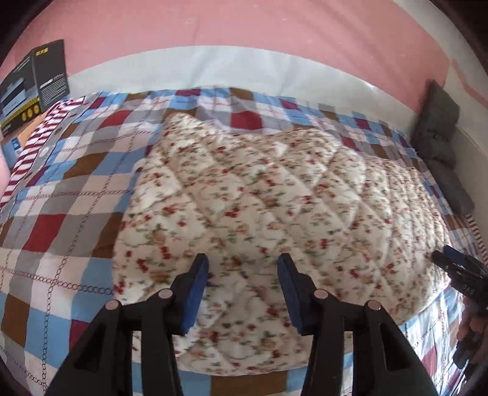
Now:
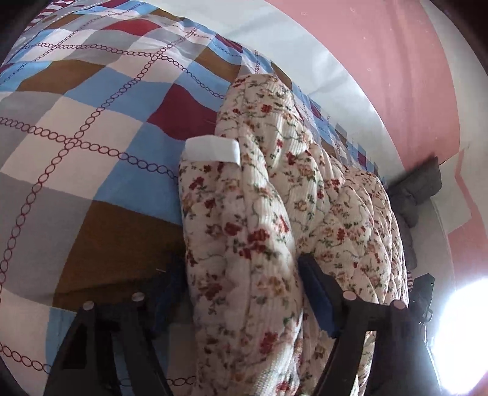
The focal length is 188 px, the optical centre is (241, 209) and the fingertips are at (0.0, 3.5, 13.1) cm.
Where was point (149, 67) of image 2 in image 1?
[132, 142]
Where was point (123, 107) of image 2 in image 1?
[123, 170]
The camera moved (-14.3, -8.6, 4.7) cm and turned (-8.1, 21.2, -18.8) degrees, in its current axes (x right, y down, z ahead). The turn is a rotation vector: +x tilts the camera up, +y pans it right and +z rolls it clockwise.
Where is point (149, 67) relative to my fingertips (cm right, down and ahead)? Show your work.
Match in image 1: (132, 142)
Lens distortion: too large to triangulate
Estimated depth ≈ 14.6 cm
Right of the camera ≈ -10.3 cm
Down from the camera ≈ -15.9 cm
Offset = (right, down, depth) - fingertips = (-10.3, -15.9, 14.6) - (0.0, 3.5, 13.1) = (-10.3, -19.4, 1.5) cm
Between the fingers? no
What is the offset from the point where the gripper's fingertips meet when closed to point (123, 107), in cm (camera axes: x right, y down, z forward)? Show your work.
Match in image 1: (123, 170)
Lens distortion: too large to triangulate
Estimated depth ≈ 12.0 cm
Right of the camera ≈ -10.2 cm
Down from the camera ≈ -8.8 cm
Offset = (right, down, depth) - fingertips = (-10.2, -8.8, 12.0) - (0.0, 3.5, 13.1) = (-10.2, -12.3, -1.1) cm
Between the fingers? no
